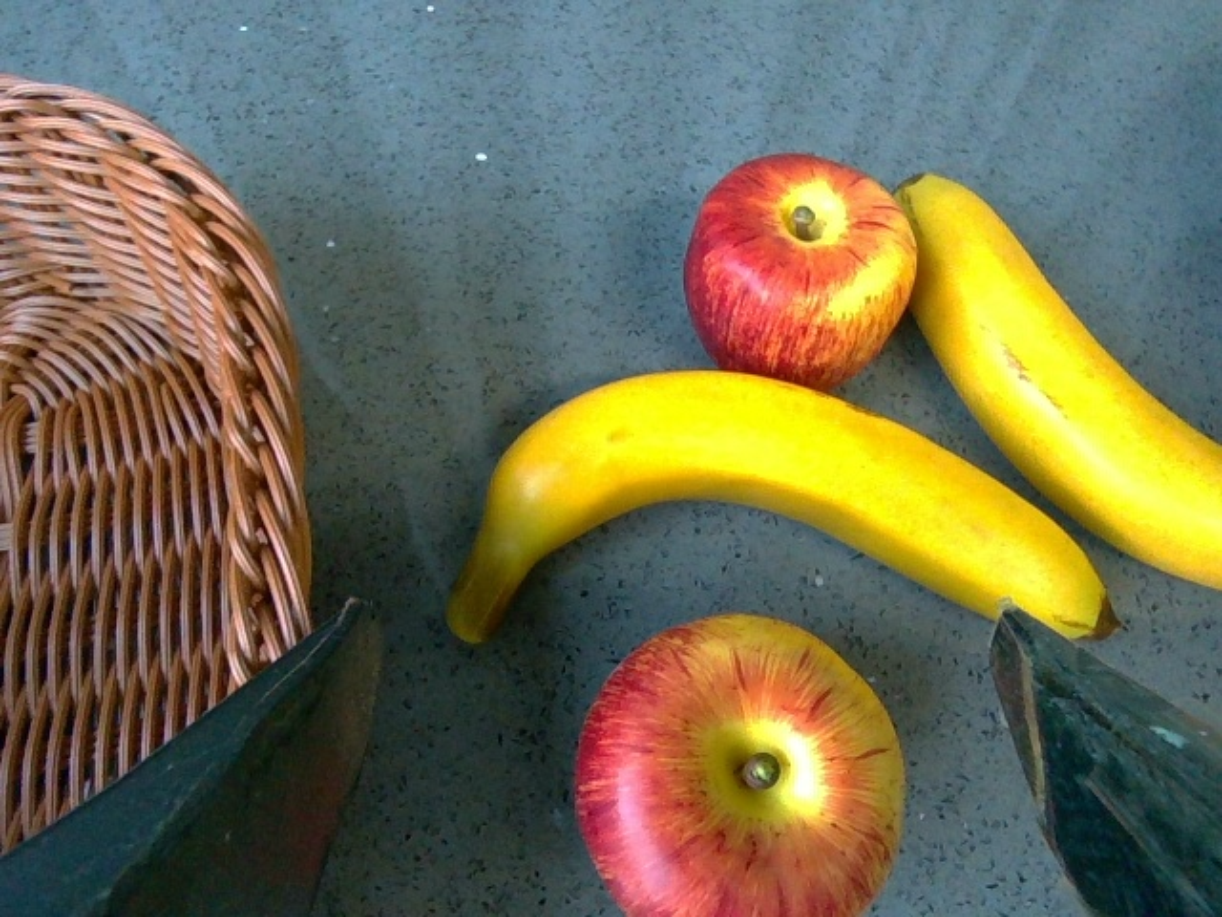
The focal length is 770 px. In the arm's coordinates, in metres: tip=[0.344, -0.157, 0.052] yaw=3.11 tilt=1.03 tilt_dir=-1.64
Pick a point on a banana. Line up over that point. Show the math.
Banana: at (1100, 447)
Spot straight below the gripper: (622, 725)
Offset right in the image: about 0.143 m
Offset up in the image: about 0.086 m
Image right, in the arm's axes = (cos(yaw), sin(yaw)) = (cos(3.11), sin(3.11)) = (-1.000, 0.032)
Image up, in the arm's axes = (-sin(yaw), cos(yaw)) = (-0.032, -1.000)
Move = offset right * image right + offset up * image up = 0.143 * (-1.000, 0.032) + 0.086 * (-0.032, -1.000) = (-0.146, -0.081) m
Goal = tip + move = (0.344, -0.157) + (-0.146, -0.081) = (0.198, -0.238) m
Distance to move = sqrt((-0.146)^2 + (-0.081)^2) = 0.167 m
Lined up already (within 0.02 m)? 0.167 >= 0.02, so no
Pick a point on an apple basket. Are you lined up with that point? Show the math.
Apple basket: at (155, 526)
Spot straight below the gripper: (622, 725)
Offset right in the image: about -0.131 m
Offset up in the image: about 0.060 m
Image right, in the arm's axes = (cos(yaw), sin(yaw)) = (cos(3.11), sin(3.11)) = (-1.000, 0.032)
Image up, in the arm's axes = (-sin(yaw), cos(yaw)) = (-0.032, -1.000)
Move = offset right * image right + offset up * image up = -0.131 * (-1.000, 0.032) + 0.060 * (-0.032, -1.000) = (0.129, -0.064) m
Goal = tip + move = (0.344, -0.157) + (0.129, -0.064) = (0.473, -0.221) m
Distance to move = sqrt(0.129^2 + (-0.064)^2) = 0.144 m
Lined up (within 0.02 m)? 0.144 >= 0.02, so no
